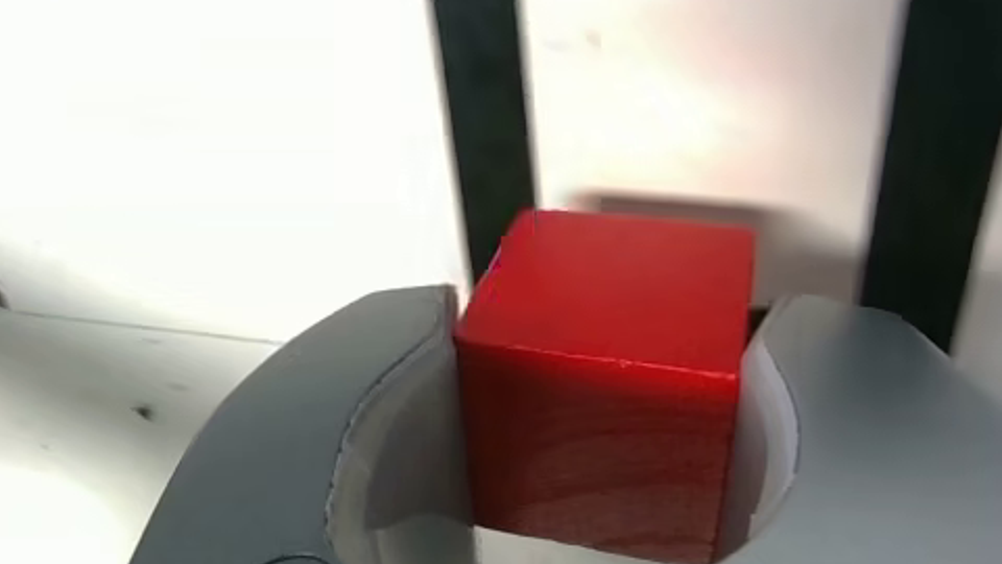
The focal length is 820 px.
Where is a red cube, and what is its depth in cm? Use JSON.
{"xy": [600, 339], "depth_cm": 10.9}
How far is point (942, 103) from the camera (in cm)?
13.0
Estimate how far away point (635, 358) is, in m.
0.11
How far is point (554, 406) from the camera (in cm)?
11.2
